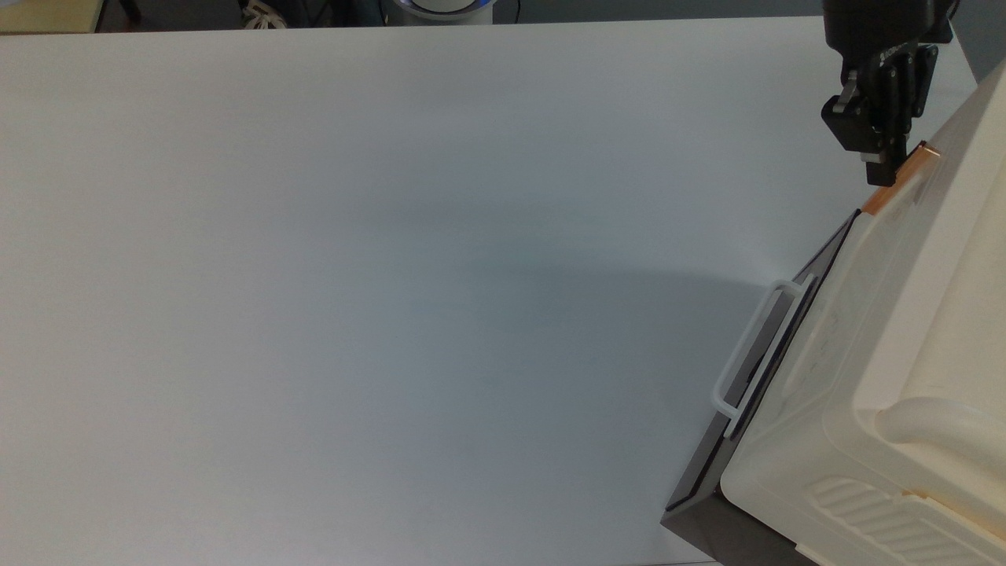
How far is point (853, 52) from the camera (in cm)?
53.2
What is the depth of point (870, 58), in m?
0.532
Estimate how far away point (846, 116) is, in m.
0.538
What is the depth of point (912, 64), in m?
0.551
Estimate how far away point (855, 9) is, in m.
0.515
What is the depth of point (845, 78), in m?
0.546
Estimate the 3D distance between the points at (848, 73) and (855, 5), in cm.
5.2
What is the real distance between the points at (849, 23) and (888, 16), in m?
0.026
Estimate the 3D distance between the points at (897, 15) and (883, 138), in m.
0.101
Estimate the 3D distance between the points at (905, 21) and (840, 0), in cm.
4.8
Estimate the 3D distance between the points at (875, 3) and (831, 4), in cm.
3.3
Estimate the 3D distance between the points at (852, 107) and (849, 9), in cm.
7.1
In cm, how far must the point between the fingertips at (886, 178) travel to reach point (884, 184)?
1.5
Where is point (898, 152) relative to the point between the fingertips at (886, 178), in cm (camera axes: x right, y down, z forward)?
0.3, -2.0, -1.2
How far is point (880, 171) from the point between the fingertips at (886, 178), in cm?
2.8
